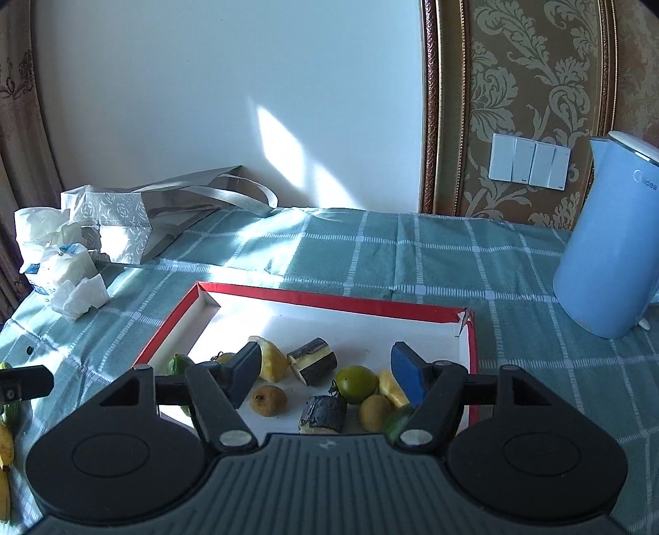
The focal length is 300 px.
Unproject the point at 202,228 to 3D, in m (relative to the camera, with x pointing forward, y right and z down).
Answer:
(0.530, -0.226, -0.083)

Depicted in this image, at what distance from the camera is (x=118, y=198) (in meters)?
0.42

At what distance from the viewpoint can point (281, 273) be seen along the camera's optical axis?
40.9 cm

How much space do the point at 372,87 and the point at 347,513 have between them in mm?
641

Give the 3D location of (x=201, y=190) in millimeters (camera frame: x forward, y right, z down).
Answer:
(498, -218, -146)

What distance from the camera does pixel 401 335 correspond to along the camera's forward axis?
0.31 metres

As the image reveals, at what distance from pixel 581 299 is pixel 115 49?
3.709ft

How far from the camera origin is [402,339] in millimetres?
302

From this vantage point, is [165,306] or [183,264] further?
[183,264]

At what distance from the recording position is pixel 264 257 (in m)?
0.44

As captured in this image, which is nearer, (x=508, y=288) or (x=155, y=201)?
(x=508, y=288)

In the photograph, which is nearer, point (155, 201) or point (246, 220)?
point (246, 220)

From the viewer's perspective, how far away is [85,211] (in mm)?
447

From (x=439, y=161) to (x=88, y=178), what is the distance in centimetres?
109.8

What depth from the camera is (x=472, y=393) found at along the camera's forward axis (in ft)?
0.26

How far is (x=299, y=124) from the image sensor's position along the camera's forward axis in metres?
0.61

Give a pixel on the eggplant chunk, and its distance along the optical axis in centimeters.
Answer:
(312, 361), 26.1 centimeters

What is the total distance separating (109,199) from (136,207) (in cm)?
7.0
